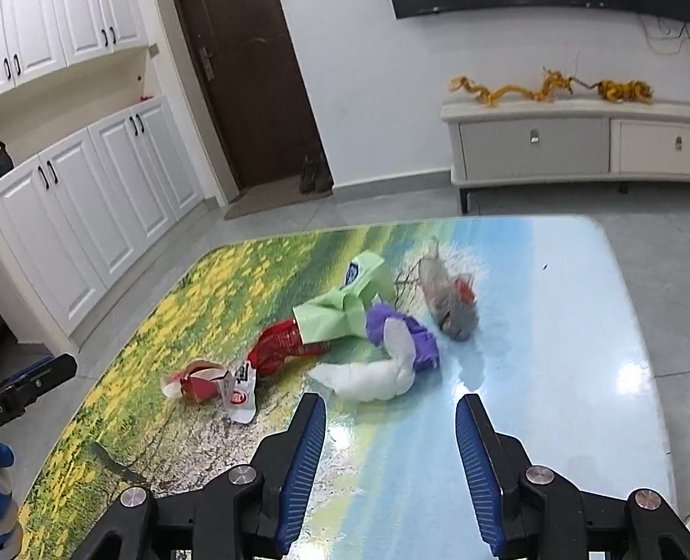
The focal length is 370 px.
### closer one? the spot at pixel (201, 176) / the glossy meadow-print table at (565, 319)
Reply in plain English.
The glossy meadow-print table at (565, 319) is closest.

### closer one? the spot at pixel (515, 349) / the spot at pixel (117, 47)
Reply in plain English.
The spot at pixel (515, 349) is closest.

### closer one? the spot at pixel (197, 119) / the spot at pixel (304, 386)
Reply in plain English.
The spot at pixel (304, 386) is closest.

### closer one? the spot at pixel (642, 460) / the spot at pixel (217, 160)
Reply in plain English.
The spot at pixel (642, 460) is closest.

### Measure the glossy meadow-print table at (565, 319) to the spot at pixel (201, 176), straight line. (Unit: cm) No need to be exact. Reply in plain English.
Around 263 centimetres, point to point.

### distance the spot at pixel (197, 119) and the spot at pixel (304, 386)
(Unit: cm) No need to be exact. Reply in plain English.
Around 250 centimetres.

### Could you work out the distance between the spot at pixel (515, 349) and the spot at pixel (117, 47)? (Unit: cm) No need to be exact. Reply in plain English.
Estimated: 260 centimetres.

